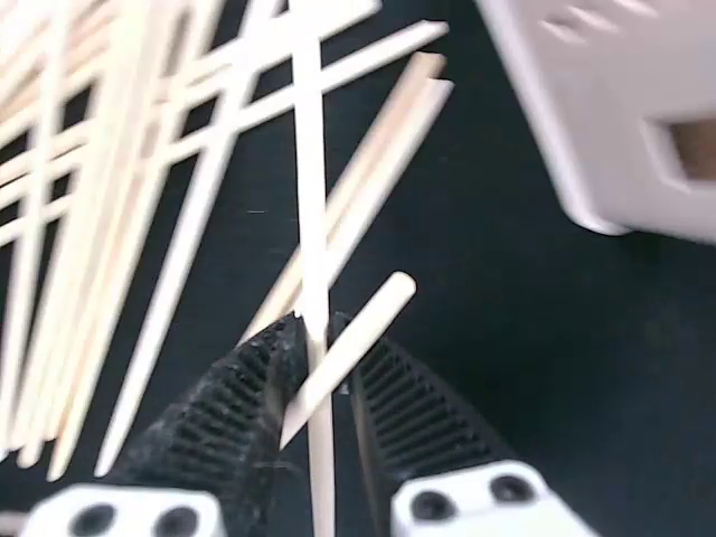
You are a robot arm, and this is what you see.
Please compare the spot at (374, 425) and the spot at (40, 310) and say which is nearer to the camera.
spot at (374, 425)
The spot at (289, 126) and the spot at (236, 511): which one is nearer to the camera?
spot at (236, 511)
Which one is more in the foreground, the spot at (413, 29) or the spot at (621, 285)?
spot at (413, 29)
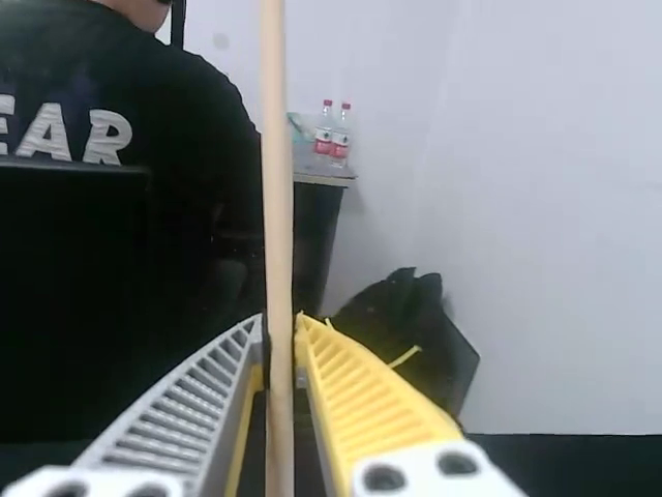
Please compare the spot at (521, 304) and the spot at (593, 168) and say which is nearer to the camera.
spot at (593, 168)
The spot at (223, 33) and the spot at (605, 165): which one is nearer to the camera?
spot at (605, 165)
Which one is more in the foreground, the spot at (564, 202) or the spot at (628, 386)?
spot at (628, 386)
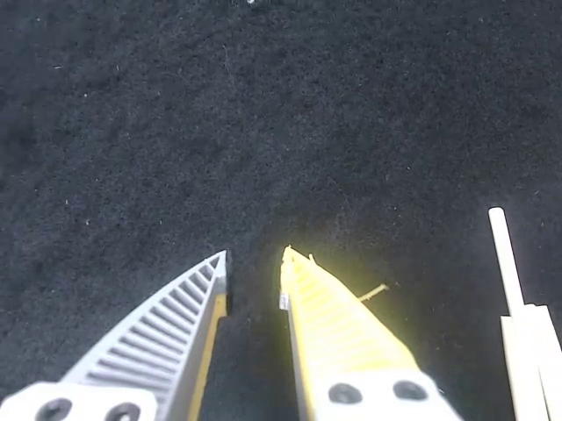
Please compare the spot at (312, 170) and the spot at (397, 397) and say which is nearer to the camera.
spot at (397, 397)
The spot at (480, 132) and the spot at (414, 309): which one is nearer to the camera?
spot at (414, 309)
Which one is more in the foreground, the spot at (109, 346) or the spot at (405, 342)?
spot at (109, 346)
